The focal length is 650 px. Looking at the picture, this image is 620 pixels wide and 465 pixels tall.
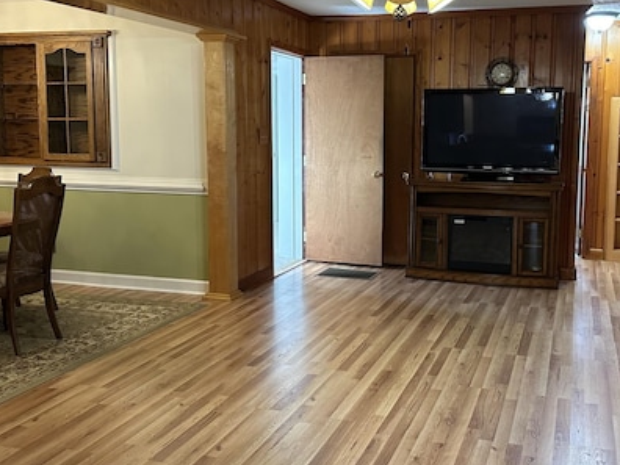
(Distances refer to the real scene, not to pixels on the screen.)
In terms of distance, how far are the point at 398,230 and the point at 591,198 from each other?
2079mm

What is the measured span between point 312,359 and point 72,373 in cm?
132

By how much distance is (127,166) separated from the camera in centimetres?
553

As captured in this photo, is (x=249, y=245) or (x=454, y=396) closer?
(x=454, y=396)

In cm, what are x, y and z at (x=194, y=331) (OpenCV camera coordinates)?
(-76, 65, 445)

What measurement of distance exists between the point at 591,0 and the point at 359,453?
14.1 ft

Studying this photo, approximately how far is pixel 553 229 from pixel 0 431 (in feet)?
13.7

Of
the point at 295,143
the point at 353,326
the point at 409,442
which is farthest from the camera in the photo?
the point at 295,143

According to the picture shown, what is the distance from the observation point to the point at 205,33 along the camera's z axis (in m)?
4.80

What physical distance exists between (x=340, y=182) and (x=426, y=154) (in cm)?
90

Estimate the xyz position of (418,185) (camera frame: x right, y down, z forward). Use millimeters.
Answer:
(980, -423, 5762)

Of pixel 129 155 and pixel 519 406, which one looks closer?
pixel 519 406

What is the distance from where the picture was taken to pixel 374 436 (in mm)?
2896

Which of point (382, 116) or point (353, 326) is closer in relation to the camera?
point (353, 326)

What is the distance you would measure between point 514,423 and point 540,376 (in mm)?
632

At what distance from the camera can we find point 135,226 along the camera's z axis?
5.55 m

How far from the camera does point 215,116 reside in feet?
16.2

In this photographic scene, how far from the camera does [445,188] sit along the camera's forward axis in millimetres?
5697

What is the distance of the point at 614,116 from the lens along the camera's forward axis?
6.28 meters

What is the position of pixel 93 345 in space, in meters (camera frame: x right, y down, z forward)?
(-1.33, 0.69, 4.18)

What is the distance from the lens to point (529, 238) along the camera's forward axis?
5452 millimetres

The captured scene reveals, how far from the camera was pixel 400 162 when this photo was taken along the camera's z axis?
6294mm

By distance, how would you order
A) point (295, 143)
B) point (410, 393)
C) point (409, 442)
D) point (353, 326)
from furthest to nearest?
point (295, 143), point (353, 326), point (410, 393), point (409, 442)
